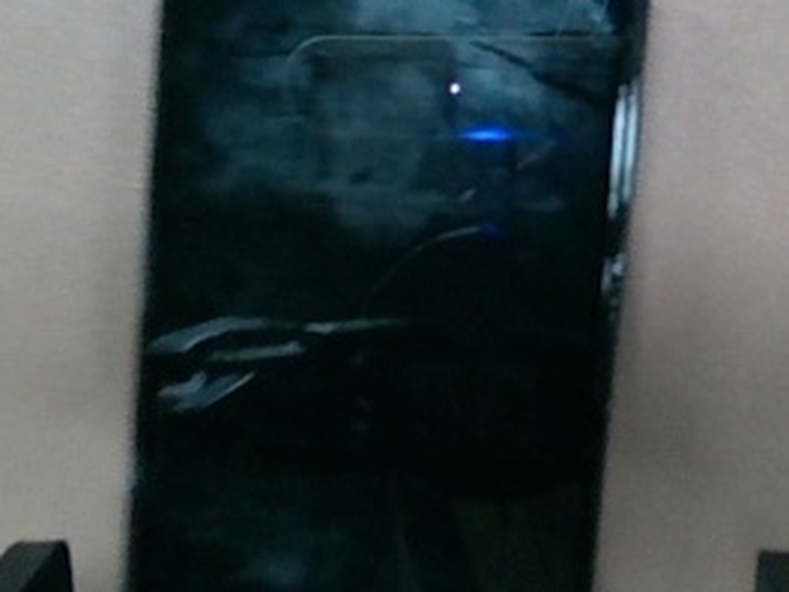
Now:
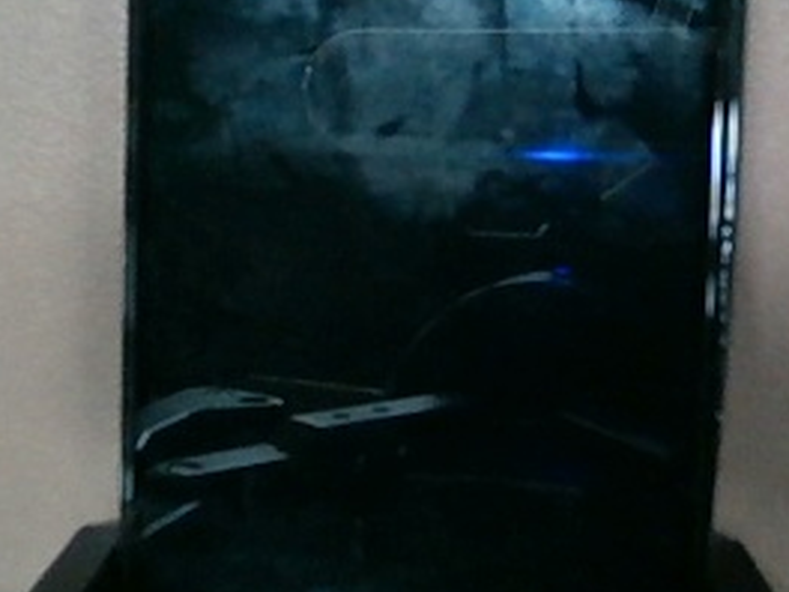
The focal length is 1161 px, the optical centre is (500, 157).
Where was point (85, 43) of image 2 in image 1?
[103, 83]
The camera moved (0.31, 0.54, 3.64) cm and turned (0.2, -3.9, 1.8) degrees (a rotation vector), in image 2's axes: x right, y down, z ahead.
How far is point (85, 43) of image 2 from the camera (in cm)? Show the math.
In image 1: (103, 83)
Lens distortion: small
Corrected for the turn = (103, 83) rotated by (-0.2, 3.9, -1.8) degrees = (187, 100)
Shift in x = 187 - 85 = 102 px
Pixels from centre = 187 - 500 = -313 px
Depth = (focal length · move right - pixels from centre · move ahead) / shift = (1161 · 0.31 - (-313) · 3.64) / 102 = (359.91 - (-1139.32)) / 102 = 1499.23 / 102 = 14.7 cm
